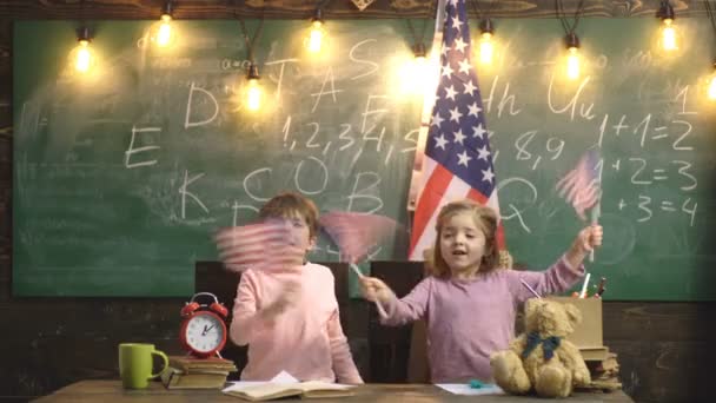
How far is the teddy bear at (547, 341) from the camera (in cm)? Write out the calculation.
Endpoints: (492, 371), (589, 371)
Physical size ≈ 23.3 cm
Apparent size = 589 − 492 = 97 px
Focal length ≈ 1000 px
Distance from the camera = focal length × physical size / apparent size = 1000 × 23.3 / 97 = 240.2 cm
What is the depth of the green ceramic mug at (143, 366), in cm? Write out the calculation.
Endpoints: (118, 364), (169, 364)
Physical size ≈ 12.6 cm
Apparent size = 169 − 118 = 51 px
Distance from the camera = focal length × physical size / apparent size = 1000 × 12.6 / 51 = 247.1 cm
